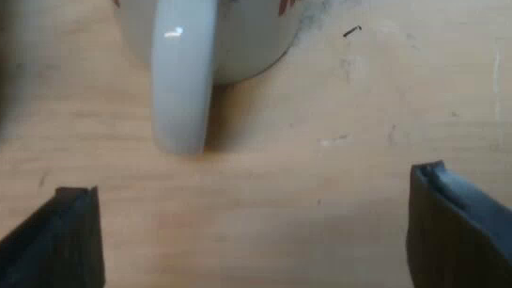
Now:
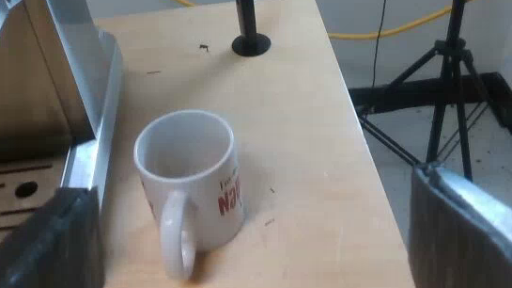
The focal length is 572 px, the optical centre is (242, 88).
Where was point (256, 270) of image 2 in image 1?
[332, 130]
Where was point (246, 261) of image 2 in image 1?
[311, 109]
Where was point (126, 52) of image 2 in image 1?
out of view
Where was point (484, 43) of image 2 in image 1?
out of view
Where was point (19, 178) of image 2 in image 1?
out of view
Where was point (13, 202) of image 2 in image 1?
out of view
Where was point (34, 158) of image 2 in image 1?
out of view
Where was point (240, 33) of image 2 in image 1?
out of view
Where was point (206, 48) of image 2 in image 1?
out of view
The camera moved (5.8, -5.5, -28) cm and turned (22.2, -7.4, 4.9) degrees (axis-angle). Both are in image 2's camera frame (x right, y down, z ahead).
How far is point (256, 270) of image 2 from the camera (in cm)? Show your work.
Same point in image 1: (332, 130)
Lens distortion: small
Without the rotation = (332, 130) rotated by (-22.2, 7.4, -4.9) degrees = (440, 364)
Shift in x = 440 - 256 = 184 px
Pixels from centre = 440 - 242 = 198 px
Depth = (focal length × move right - pixels from centre × move ahead) / shift = (572 × 5.8 - 198 × (-28)) / 184 = (3317.6 - (-5544)) / 184 = 8861.6 / 184 = 48.2 cm
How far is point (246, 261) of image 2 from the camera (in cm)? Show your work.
Same point in image 1: (311, 109)
Lens distortion: small
Without the rotation = (311, 109) rotated by (-22.2, 7.4, -4.9) degrees = (411, 340)
Shift in x = 411 - 246 = 165 px
Pixels from centre = 411 - 242 = 169 px
Depth = (focal length × move right - pixels from centre × move ahead) / shift = (572 × 5.8 - 169 × (-28)) / 165 = (3317.6 - (-4732)) / 165 = 8049.6 / 165 = 48.8 cm
